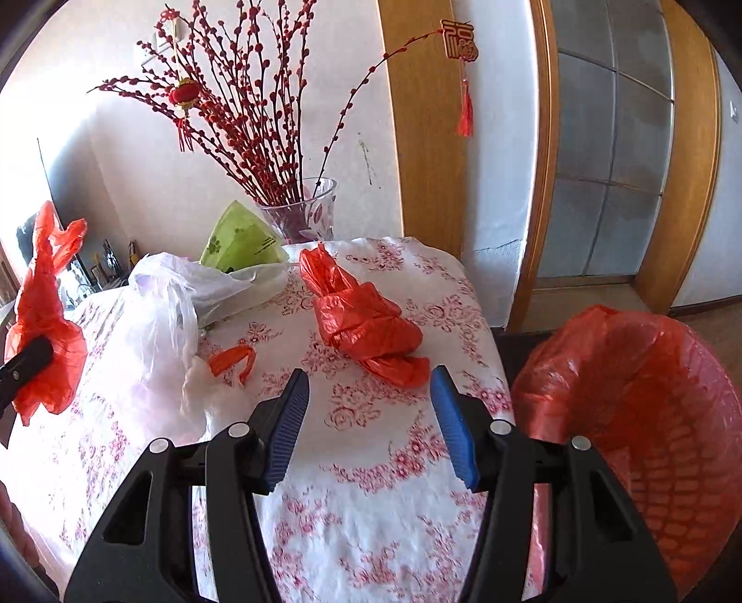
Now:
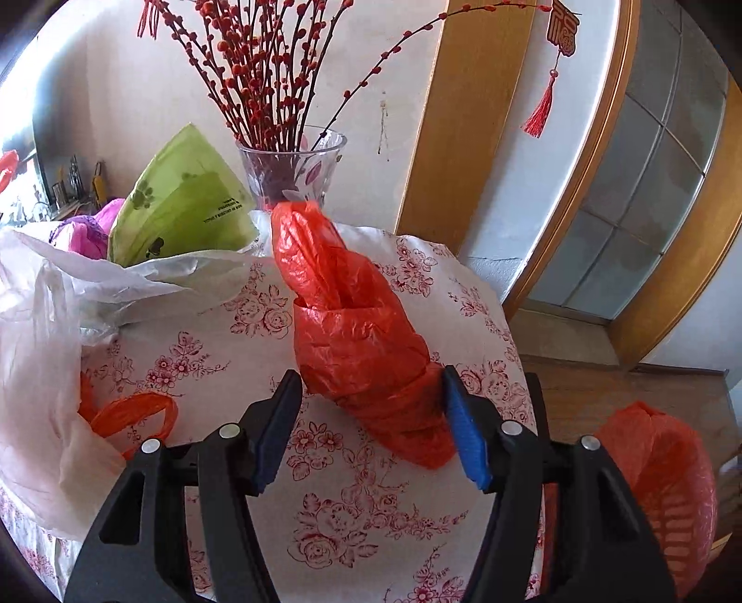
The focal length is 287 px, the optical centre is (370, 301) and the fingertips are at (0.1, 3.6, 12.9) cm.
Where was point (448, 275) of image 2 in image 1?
[413, 253]
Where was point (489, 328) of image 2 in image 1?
[445, 278]
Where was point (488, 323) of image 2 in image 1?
[443, 275]
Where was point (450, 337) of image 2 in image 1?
[418, 290]
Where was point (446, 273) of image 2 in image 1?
[412, 253]
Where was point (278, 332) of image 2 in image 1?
[311, 309]
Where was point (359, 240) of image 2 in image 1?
[351, 247]
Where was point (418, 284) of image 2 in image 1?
[394, 263]
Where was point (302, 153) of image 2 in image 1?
[306, 201]
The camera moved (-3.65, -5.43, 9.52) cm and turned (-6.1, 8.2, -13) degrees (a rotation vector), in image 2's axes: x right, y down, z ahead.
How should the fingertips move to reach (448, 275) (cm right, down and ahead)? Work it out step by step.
Match in image 1: (413, 253)
Lens distortion: small
Corrected for the turn = (413, 253) rotated by (6.1, -8.2, 13) degrees = (386, 228)
Disparity in x = 386 − 448 = -62 px
Pixels from centre = 386 − 370 = 16 px
Depth = (focal length × move right − pixels from centre × move ahead) / disparity = (287 × (-3.65) − 16 × 9.52) / (-62) = (-1047.55 − 152.32) / (-62) = -1199.87 / (-62) = 19.4 cm
Right of the camera ≈ 5.5 cm
Down from the camera ≈ -1.8 cm
From the fingertips = (right, down, depth) − fingertips = (5.5, -1.8, 19.4) − (0.1, 3.6, 12.9) = (5.4, -5.4, 6.5) cm
Would closing now pinch that exact spot? no
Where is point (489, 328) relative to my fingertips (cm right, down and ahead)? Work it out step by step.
Match in image 1: (445, 278)
Lens distortion: too large to triangulate
Estimated depth ≈ 17.1 cm
Right of the camera ≈ 7.6 cm
Down from the camera ≈ 1.7 cm
From the fingertips = (right, down, depth) − fingertips = (7.6, 1.7, 17.1) − (0.1, 3.6, 12.9) = (7.5, -1.9, 4.2) cm
Would closing now pinch that exact spot? no
